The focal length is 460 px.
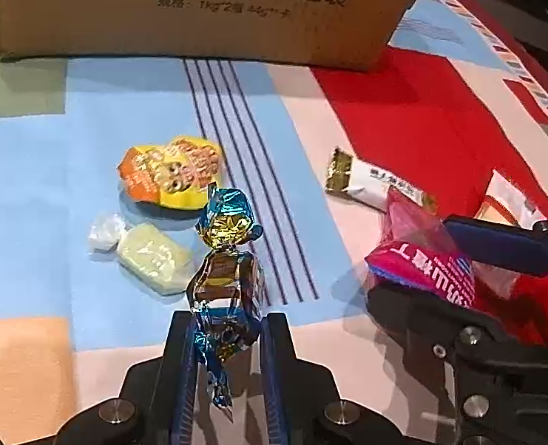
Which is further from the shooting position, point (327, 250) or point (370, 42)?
point (370, 42)

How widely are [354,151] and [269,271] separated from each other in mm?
93

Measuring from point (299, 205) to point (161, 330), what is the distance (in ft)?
0.273

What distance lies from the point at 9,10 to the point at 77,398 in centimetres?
17.4

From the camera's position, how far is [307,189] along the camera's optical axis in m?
0.204

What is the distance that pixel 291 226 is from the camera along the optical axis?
0.189 metres

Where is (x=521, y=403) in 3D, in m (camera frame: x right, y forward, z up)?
(0.067, 0.102, -0.048)

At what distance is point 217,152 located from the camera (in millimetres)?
182

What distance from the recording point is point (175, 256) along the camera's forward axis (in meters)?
0.149

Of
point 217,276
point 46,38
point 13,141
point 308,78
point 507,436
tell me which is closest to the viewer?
point 507,436

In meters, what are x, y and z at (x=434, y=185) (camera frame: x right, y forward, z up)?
(0.088, 0.239, 0.020)

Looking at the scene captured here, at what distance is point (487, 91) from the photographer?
349mm

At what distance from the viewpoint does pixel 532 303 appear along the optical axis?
0.212 meters

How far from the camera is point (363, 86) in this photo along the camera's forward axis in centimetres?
27.7

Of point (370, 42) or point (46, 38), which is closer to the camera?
point (46, 38)

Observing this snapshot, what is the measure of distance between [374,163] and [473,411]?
15.1 centimetres

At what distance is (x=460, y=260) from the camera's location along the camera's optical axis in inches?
6.71

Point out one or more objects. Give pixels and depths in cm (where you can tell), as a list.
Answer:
- clear twist wrapper (153,256)
- blue-and-gold foil candy (227,279): 12.1 cm
